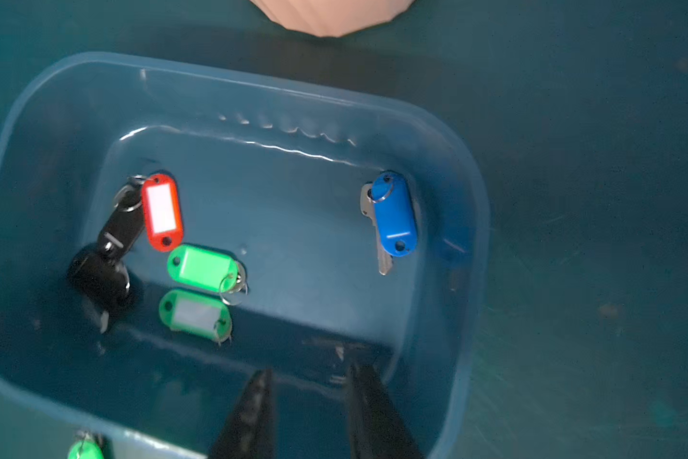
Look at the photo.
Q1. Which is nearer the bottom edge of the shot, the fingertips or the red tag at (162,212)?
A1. the fingertips

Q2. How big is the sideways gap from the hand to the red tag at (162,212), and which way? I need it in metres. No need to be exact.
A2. left: 0.10 m

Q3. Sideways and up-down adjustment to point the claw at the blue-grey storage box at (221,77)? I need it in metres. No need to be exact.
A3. left: 0.05 m, then up: 0.07 m

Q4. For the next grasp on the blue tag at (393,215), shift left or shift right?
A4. right

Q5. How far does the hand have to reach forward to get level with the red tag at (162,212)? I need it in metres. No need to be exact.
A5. approx. 0.13 m

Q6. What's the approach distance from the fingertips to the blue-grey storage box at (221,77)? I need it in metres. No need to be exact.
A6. approx. 0.12 m

